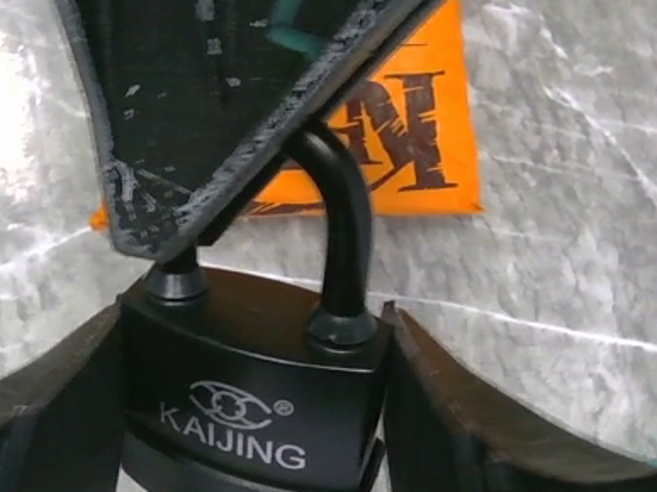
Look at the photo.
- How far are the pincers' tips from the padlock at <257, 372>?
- 0.031 meters
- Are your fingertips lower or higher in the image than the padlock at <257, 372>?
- higher
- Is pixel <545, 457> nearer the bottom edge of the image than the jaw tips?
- yes
